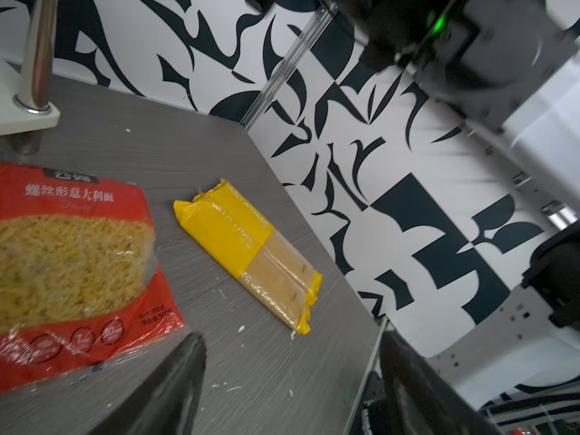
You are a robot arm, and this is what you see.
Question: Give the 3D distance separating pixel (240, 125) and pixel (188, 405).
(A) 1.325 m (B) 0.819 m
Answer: B

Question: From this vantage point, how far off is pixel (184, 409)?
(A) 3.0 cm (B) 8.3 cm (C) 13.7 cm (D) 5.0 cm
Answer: B

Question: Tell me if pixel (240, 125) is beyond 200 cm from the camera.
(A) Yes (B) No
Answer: B

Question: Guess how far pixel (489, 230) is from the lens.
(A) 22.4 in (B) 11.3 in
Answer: A

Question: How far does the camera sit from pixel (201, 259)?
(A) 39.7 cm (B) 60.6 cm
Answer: A

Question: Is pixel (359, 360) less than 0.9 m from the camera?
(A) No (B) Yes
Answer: B

